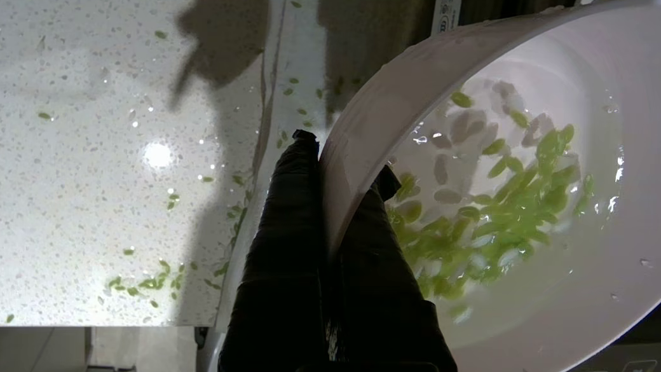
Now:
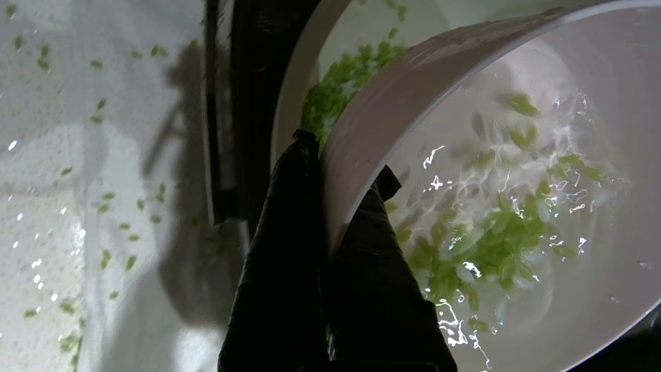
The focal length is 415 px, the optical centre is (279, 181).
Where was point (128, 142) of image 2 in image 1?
[319, 31]
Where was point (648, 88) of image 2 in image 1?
out of view
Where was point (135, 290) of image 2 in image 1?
hidden
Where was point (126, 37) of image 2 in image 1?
out of view
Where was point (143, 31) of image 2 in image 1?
out of view
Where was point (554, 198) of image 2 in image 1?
out of view
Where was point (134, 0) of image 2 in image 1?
out of view
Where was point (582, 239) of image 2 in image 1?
out of view
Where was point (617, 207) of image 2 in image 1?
out of view
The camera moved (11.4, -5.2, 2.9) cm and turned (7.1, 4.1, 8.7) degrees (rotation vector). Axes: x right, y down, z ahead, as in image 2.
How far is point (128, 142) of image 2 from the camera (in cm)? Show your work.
In image 1: (319, 31)
Lens distortion: small
Corrected for the turn = (319, 31) rotated by (-7.1, -4.1, -8.7) degrees = (270, 85)
Parallax in x = 270 - 128 = 142 px
Pixels from centre = 270 - 279 = -9 px
Depth = (focal length * move right - pixels from centre * move ahead) / parallax = (415 * 11.4 - (-9) * 2.9) / 142 = (4731 - (-26.1)) / 142 = 4757.1 / 142 = 33.5 cm
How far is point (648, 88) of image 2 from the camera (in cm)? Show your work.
In image 1: out of view, so can't triangulate
Estimated depth ≈ 12.9 cm
